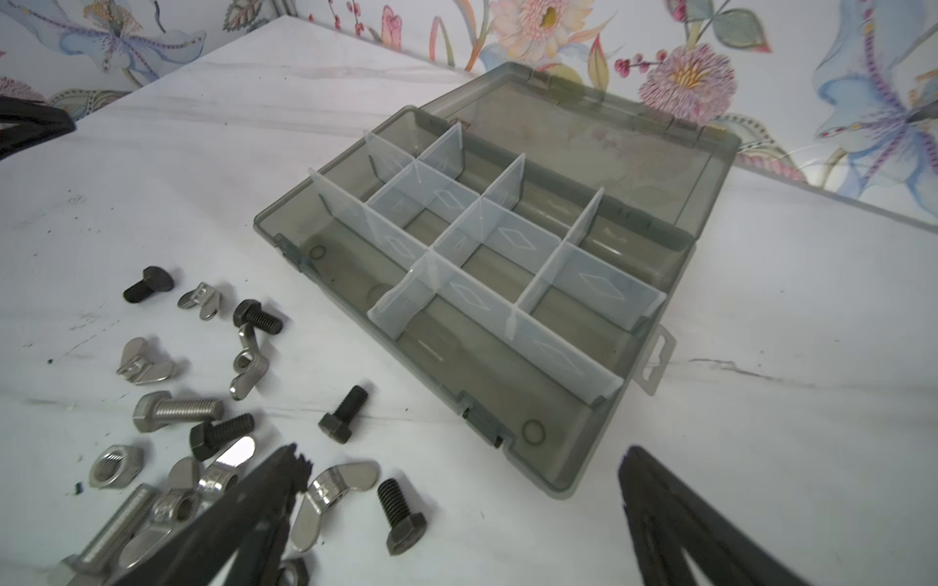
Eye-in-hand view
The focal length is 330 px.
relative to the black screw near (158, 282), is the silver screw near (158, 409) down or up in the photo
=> down
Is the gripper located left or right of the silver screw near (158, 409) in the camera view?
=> right
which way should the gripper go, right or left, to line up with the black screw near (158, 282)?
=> left
